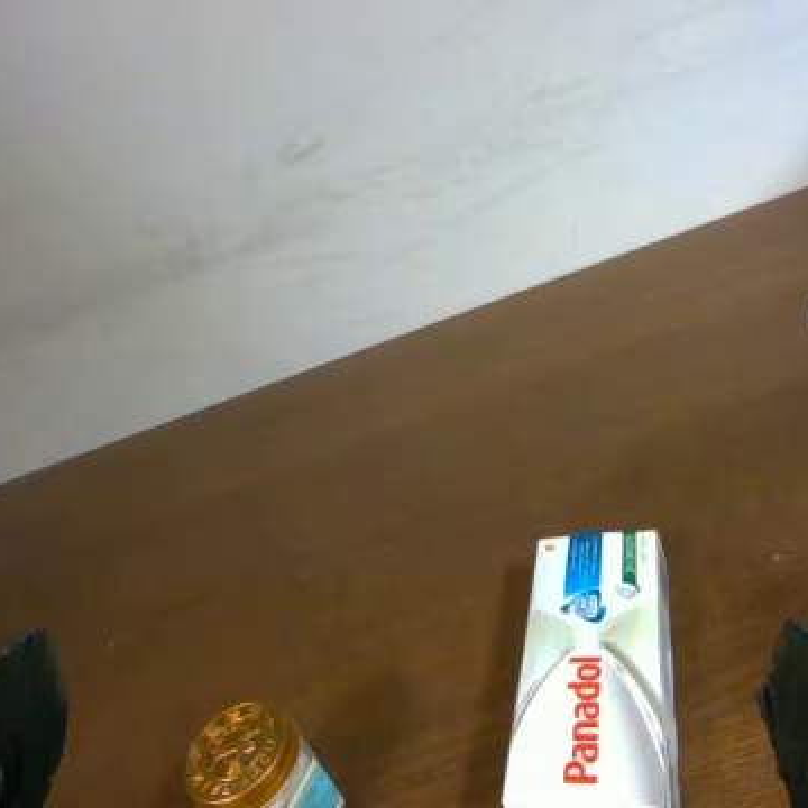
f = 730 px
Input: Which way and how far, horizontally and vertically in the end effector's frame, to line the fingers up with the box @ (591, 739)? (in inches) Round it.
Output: 2 in right, 5 in down
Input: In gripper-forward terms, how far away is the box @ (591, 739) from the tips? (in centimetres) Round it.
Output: 9 cm
